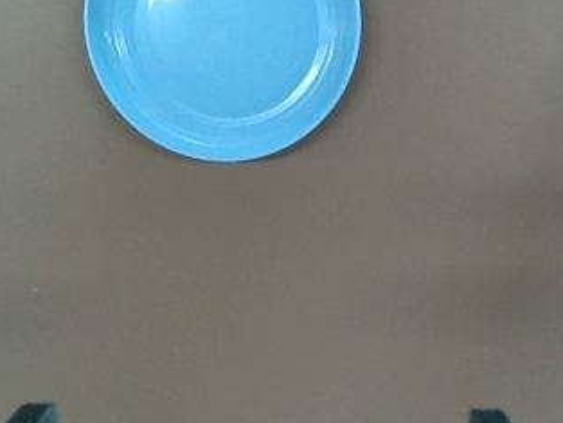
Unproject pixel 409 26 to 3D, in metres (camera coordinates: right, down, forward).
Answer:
(0.096, -0.140, 0.513)

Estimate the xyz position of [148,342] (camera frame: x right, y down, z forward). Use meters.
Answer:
(-0.107, 0.106, 0.577)

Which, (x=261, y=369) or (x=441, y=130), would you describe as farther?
(x=261, y=369)

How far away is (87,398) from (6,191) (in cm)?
18.2

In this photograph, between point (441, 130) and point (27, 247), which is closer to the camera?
point (441, 130)

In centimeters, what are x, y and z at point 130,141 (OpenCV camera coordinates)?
(-11.6, -5.5, 54.1)

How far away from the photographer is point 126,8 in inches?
20.06

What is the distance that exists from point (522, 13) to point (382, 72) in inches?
4.50

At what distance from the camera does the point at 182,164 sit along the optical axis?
1.783 feet

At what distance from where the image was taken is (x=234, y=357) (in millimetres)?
577

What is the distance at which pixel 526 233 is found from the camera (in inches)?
21.45

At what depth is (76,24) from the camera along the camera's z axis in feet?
1.716

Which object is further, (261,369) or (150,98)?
(261,369)

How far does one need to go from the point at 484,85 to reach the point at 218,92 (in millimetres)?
202

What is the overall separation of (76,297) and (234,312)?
5.02 inches

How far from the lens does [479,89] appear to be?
521 mm

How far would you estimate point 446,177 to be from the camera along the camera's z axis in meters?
0.537

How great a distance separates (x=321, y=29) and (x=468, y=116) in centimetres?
13.1

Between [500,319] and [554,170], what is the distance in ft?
0.420

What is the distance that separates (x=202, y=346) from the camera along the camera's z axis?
0.576m

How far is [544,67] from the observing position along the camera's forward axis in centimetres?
51.5
